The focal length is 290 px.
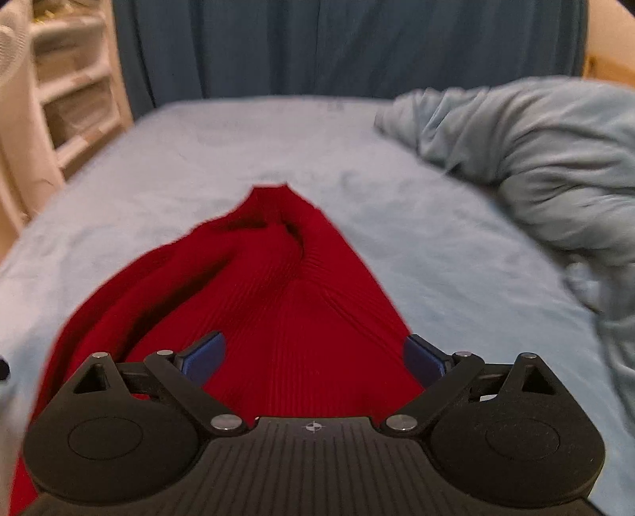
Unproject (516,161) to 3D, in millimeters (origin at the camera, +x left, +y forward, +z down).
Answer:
(-333, 389, -173)

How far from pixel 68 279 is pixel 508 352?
1.801 ft

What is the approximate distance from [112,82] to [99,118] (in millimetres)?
175

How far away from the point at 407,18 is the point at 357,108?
42.5 cm

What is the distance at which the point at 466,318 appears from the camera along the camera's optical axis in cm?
29.5

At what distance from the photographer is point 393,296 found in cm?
31.5

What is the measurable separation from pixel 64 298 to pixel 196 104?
2.841 feet

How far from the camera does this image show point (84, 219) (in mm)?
393

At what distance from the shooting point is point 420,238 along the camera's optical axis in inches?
15.54

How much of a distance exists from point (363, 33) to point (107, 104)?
3.353ft

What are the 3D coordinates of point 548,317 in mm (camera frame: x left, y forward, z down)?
(-303, 295, 67)

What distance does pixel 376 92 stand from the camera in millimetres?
958

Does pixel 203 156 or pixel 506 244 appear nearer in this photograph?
pixel 506 244

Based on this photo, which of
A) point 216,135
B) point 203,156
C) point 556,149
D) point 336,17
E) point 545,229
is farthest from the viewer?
point 336,17

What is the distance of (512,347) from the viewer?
0.266 m

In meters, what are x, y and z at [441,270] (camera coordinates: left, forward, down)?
(-0.156, 0.349, 0.006)

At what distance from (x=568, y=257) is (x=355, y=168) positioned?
16.55 inches

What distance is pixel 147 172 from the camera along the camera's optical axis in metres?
0.513

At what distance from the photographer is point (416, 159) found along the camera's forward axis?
610mm

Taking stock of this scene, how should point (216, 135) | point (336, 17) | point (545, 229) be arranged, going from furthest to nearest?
point (336, 17) → point (216, 135) → point (545, 229)

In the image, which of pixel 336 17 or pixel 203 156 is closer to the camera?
pixel 203 156

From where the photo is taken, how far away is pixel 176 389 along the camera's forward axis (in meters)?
0.066

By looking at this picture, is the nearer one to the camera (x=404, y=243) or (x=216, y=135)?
(x=404, y=243)
